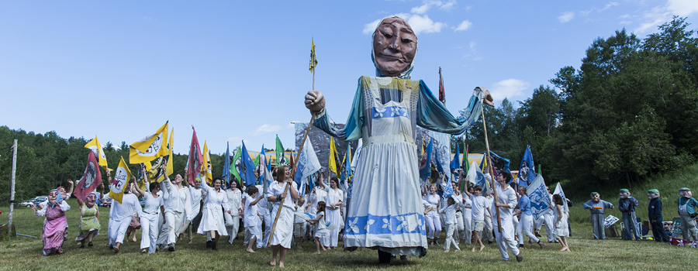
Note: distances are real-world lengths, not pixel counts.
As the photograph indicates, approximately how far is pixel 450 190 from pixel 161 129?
7.45 metres

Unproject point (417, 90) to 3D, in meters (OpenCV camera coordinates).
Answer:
(1.05, -0.68, 6.59)

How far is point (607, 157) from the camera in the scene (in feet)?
90.9

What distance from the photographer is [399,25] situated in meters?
6.76

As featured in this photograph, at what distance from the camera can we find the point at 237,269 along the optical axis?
6535 mm

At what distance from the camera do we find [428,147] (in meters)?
12.6

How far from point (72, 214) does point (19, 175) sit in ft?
86.8

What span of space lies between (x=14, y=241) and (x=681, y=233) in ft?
61.5

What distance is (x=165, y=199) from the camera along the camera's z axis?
32.3 feet

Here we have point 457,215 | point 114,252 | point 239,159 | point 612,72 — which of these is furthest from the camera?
point 612,72

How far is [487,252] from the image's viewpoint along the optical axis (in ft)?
30.3

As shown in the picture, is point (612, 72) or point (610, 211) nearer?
point (610, 211)

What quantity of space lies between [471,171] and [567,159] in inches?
984

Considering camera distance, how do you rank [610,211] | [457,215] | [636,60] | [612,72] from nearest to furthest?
[457,215] < [610,211] < [636,60] < [612,72]

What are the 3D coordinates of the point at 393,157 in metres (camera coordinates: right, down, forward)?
(0.63, 0.31, 6.04)

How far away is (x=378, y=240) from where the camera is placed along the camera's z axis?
18.4 feet

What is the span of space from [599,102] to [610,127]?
8.88 feet

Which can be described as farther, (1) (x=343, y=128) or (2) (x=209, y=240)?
(2) (x=209, y=240)

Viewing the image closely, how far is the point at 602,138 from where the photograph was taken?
28.8m

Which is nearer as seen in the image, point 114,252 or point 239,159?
point 114,252

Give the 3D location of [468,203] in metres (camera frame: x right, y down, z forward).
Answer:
(3.13, 1.78, 11.30)

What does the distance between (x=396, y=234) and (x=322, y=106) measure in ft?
6.99

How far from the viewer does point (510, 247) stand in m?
7.39
